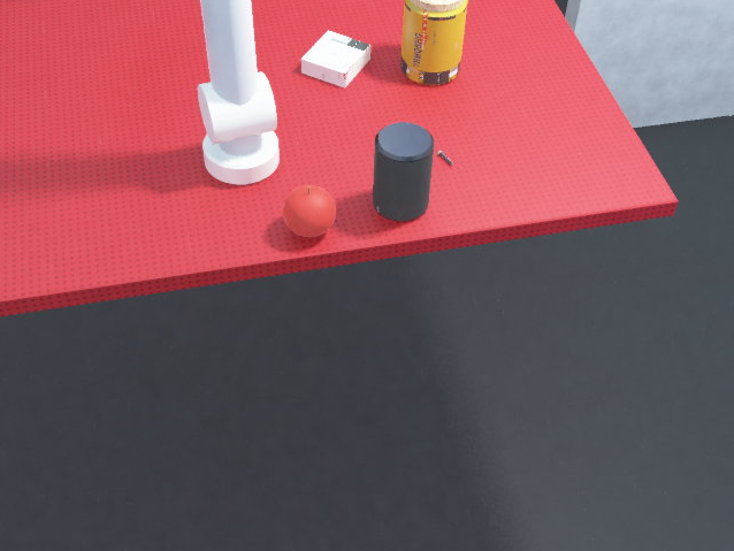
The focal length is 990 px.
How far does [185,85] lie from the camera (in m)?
1.47

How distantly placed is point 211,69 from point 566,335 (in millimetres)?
1395

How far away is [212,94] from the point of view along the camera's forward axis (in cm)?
124.9

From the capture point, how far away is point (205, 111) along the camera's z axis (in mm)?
1277

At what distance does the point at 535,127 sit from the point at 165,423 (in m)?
1.16

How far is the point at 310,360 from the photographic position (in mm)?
2317

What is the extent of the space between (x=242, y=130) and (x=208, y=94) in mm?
61

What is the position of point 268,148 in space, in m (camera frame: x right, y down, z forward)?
(-0.130, -0.167, 1.324)

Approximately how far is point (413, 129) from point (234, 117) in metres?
0.23

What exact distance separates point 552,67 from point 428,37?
22.6 cm

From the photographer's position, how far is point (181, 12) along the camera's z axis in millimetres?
1591

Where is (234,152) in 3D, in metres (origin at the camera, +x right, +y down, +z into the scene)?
(-0.173, -0.161, 1.309)

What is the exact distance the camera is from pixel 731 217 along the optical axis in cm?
267.6

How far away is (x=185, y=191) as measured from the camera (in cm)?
131.6

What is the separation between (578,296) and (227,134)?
1415 millimetres

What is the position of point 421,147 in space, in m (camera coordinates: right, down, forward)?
(0.067, -0.156, 1.219)

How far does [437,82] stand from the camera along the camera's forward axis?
4.830ft

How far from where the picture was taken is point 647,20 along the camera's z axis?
2.63 meters
